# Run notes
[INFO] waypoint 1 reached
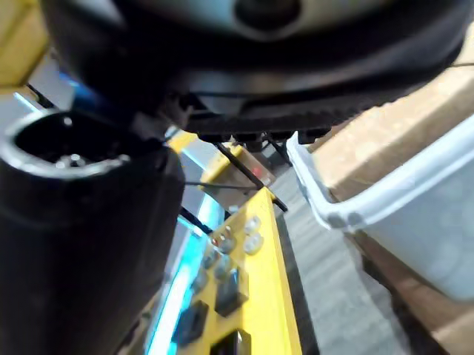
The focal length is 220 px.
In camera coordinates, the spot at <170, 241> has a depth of 8.9 centimeters.
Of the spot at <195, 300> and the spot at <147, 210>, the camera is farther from the spot at <195, 300>.
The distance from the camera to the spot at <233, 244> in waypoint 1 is 112.2 centimeters.
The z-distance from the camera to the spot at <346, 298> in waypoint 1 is 79.0 centimeters.
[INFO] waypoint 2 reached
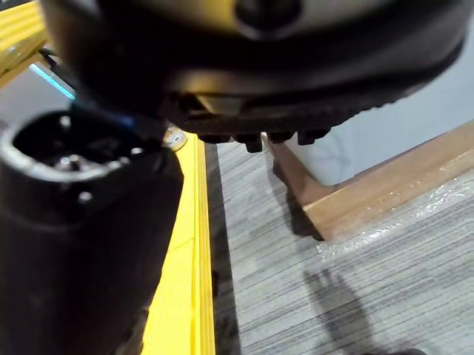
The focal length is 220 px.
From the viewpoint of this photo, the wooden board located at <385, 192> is 51.8 centimeters away.
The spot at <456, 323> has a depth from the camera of 44.1 centimeters.
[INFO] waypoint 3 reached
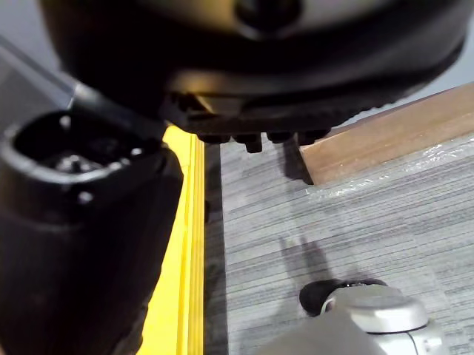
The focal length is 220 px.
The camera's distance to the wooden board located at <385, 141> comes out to 51.9 centimeters.
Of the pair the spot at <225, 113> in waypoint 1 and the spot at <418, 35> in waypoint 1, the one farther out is the spot at <225, 113> in waypoint 1.
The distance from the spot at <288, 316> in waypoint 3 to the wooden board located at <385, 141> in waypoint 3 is 48.8 centimeters.
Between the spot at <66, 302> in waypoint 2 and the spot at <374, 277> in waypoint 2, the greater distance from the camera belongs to the spot at <374, 277> in waypoint 2.
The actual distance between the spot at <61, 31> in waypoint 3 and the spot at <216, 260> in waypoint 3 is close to 73.7 centimeters.
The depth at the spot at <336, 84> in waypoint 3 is 5.4 centimeters.
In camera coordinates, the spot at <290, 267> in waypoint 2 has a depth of 66.6 centimeters.
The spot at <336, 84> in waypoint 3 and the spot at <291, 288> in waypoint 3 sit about 62.6 centimeters from each other.
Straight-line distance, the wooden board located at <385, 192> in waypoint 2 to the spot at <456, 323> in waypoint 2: 28.7 centimeters.
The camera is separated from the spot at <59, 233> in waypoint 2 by 4.4 centimeters.
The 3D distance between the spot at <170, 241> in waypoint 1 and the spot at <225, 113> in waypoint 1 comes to 5.6 centimeters.
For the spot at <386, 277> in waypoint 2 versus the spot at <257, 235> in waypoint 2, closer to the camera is the spot at <386, 277> in waypoint 2.
